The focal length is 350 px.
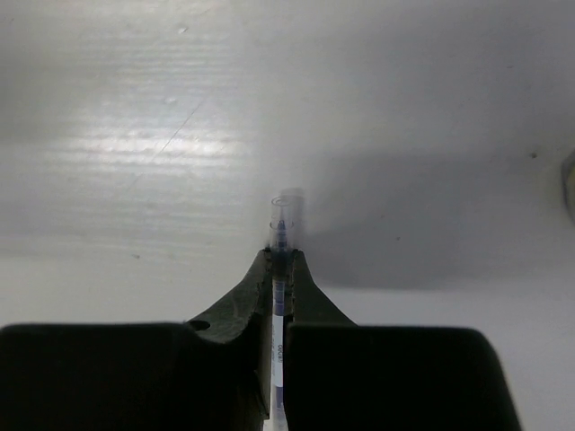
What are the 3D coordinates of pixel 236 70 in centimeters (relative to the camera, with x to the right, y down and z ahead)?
(-1.9, -4.8, 11.8)

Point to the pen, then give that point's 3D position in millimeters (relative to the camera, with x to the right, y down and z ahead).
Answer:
(286, 215), at (-4, 1, 142)

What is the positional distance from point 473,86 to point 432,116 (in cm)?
1.6

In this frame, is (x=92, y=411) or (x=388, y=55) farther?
(x=388, y=55)

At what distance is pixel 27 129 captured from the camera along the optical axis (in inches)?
5.09

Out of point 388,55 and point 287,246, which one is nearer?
point 388,55

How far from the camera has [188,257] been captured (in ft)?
0.50

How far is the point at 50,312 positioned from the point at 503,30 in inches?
8.78

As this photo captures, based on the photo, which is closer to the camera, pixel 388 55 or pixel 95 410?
pixel 95 410

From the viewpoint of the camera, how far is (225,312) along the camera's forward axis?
82 millimetres

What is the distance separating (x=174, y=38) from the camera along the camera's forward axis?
4.48 inches

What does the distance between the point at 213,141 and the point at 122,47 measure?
0.04m

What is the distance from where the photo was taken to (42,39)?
115 millimetres

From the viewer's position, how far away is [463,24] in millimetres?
109

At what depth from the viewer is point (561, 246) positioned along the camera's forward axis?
14.5 centimetres

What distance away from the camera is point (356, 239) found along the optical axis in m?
0.15

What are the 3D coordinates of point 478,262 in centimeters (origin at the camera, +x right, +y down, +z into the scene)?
(7.8, 2.1, 15.0)

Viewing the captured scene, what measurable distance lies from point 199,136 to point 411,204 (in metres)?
0.09

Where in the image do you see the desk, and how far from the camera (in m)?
(135, 118), 0.126 m
